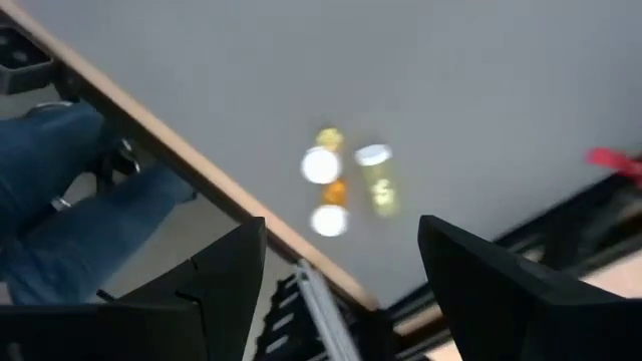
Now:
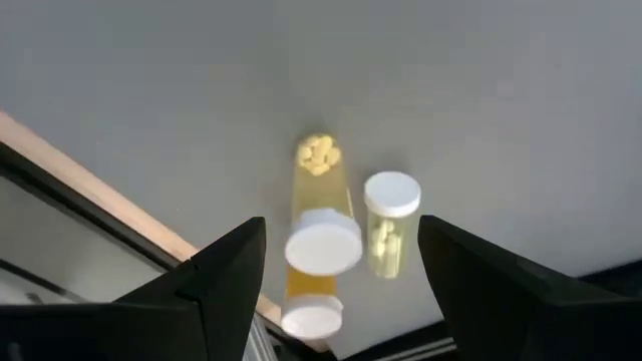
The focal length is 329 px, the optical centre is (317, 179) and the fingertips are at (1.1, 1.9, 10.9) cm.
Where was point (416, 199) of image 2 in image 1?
[384, 152]
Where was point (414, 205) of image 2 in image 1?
[386, 156]
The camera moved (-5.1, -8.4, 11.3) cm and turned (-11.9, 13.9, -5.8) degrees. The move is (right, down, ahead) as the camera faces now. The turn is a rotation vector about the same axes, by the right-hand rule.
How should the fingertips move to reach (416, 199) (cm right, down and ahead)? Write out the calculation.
Match in image 1: (384, 152)
Lens distortion: small
With the camera's turn undone = (384, 152) rotated by (11.9, -13.9, 5.8) degrees = (310, 85)
Disparity in y = 85 - 199 = -114 px
Pixels from centre = 85 - 179 = -94 px
Depth = (focal length * move down - pixels from centre * move ahead) / disparity = (329 * (-8.4) - (-94) * 11.3) / (-114) = (-2763.6 - (-1062.2)) / (-114) = -1701.4 / (-114) = 14.9 cm
Right of the camera = (x - centre x) * depth / focal length = (416 - 317) * 14.9 / 329 = 4.5 cm
Down from the camera = (y - centre y) * depth / focal length = (199 - 179) * 14.9 / 329 = 0.9 cm
Offset = (right, down, depth) - fingertips = (4.5, 0.9, 14.9) - (1.1, 1.9, 10.9) = (3.4, -1.0, 4.0) cm
Between the fingers? no
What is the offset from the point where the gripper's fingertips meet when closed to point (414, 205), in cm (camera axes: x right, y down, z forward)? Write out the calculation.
Match in image 1: (386, 156)
Lens distortion: small
With the camera's turn undone = (386, 156) rotated by (11.9, -13.9, 5.8) degrees = (312, 90)
Disparity in y = 90 - 205 = -115 px
Pixels from centre = 90 - 179 = -89 px
Depth = (focal length * move down - pixels from centre * move ahead) / disparity = (329 * (-8.4) - (-89) * 11.3) / (-115) = (-2763.6 - (-1005.7)) / (-115) = -1757.9 / (-115) = 15.3 cm
Right of the camera = (x - centre x) * depth / focal length = (414 - 317) * 15.3 / 329 = 4.5 cm
Down from the camera = (y - centre y) * depth / focal length = (205 - 179) * 15.3 / 329 = 1.2 cm
Offset = (right, down, depth) - fingertips = (4.5, 1.2, 15.3) - (1.1, 1.9, 10.9) = (3.4, -0.7, 4.4) cm
Between the fingers? no
